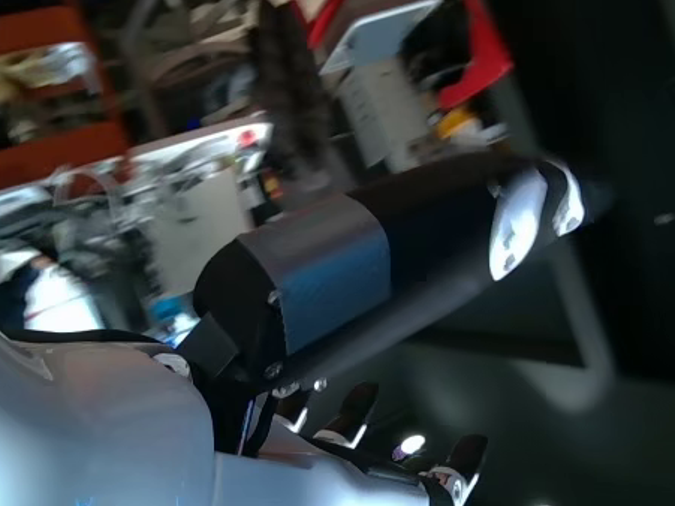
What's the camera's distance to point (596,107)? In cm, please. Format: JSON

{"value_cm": 300.0}

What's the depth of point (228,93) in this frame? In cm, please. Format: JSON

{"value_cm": 250.2}

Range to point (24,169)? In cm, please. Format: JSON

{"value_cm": 130.8}

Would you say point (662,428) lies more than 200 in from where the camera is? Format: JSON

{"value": false}

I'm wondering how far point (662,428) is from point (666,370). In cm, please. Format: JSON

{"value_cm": 36.0}

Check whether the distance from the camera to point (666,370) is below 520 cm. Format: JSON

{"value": true}

